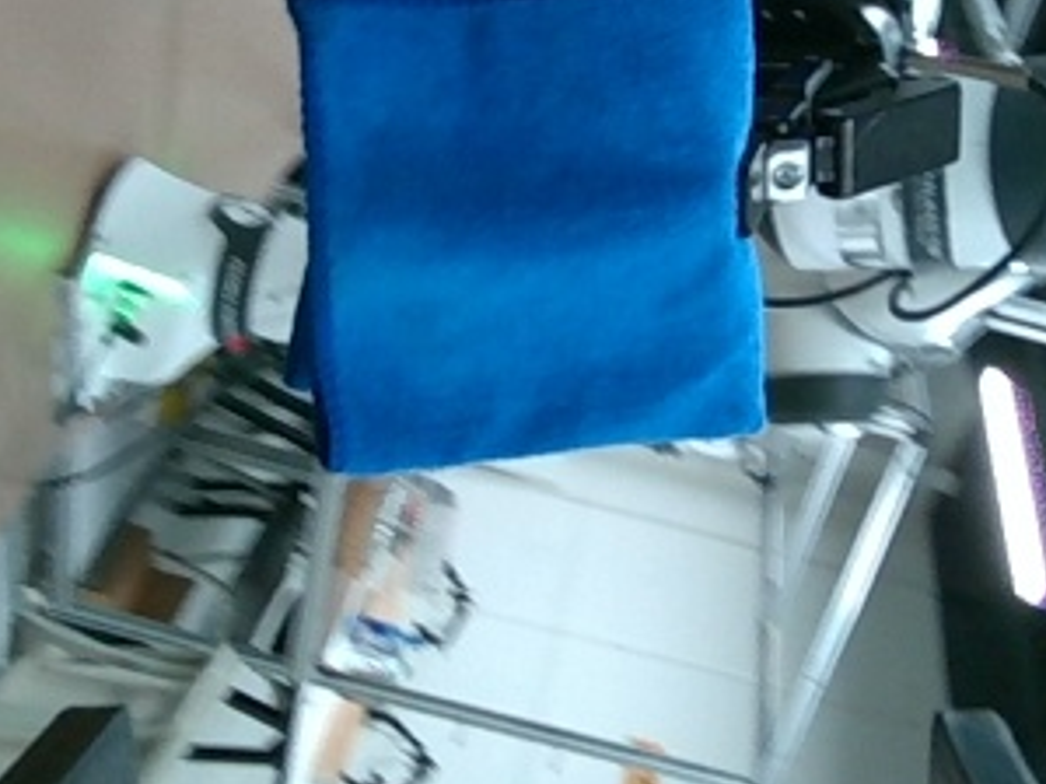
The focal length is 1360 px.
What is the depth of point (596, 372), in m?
0.321
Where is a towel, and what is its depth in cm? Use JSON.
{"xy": [526, 127], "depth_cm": 30.6}
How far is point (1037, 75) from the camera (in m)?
0.491
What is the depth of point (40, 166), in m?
1.029
